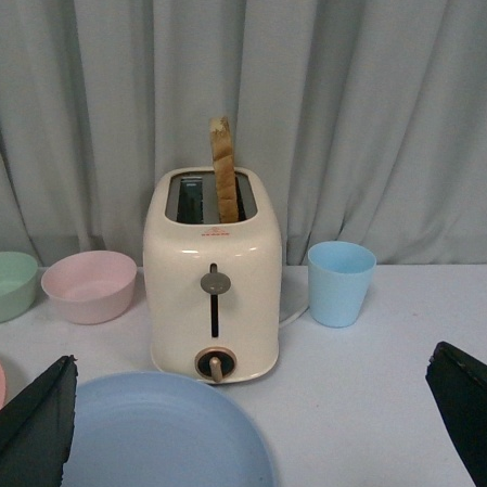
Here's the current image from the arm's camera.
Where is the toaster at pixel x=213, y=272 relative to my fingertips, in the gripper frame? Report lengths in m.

0.002 m right, 0.119 m down, 0.231 m forward

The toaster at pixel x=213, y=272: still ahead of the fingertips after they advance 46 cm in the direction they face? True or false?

False

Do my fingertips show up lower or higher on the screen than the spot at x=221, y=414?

Higher

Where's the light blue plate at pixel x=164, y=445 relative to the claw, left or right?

Left

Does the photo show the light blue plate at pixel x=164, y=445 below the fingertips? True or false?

True

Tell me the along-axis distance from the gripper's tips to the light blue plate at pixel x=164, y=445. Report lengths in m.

0.170 m

